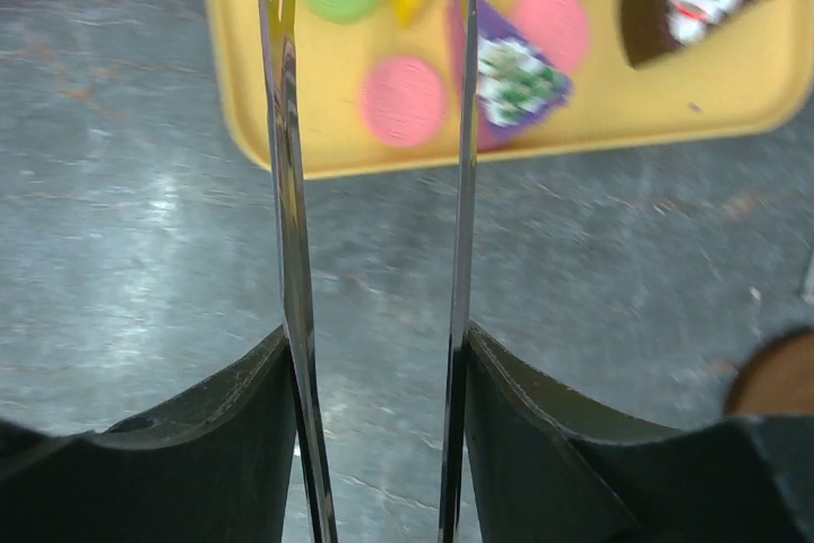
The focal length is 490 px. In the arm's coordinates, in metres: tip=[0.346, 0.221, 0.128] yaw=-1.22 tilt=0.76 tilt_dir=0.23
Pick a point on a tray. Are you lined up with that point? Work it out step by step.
Tray: at (725, 89)
Where the gripper would land if lowered vertically: (356, 278)
Offset right in the picture ≈ 0.204 m
Offset up in the picture ≈ 0.101 m
Picture right, in the arm's axes = (cos(yaw), sin(yaw)) = (cos(-1.22), sin(-1.22)) = (0.344, -0.939)
Picture up, in the arm's axes = (-sin(yaw), cos(yaw)) = (0.939, 0.344)
Move = offset right * picture right + offset up * picture up = 0.204 * (0.344, -0.939) + 0.101 * (0.939, 0.344) = (0.165, -0.157) m
Goal = tip + move = (0.346, 0.221) + (0.165, -0.157) = (0.511, 0.064) m
Distance to move = sqrt(0.165^2 + (-0.157)^2) = 0.228 m
Lined up (within 0.02 m)? 0.228 >= 0.02, so no
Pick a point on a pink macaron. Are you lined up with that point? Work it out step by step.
Pink macaron: at (403, 101)
Where the gripper would land if lowered vertically: (356, 278)
Offset right in the picture ≈ 0.024 m
Offset up in the picture ≈ 0.090 m
Picture right, in the arm's axes = (cos(yaw), sin(yaw)) = (cos(-1.22), sin(-1.22)) = (0.344, -0.939)
Picture up, in the arm's axes = (-sin(yaw), cos(yaw)) = (0.939, 0.344)
Move = offset right * picture right + offset up * picture up = 0.024 * (0.344, -0.939) + 0.090 * (0.939, 0.344) = (0.093, 0.008) m
Goal = tip + move = (0.346, 0.221) + (0.093, 0.008) = (0.439, 0.229) m
Distance to move = sqrt(0.093^2 + 0.008^2) = 0.093 m
Lined up (within 0.02 m)? 0.093 >= 0.02, so no
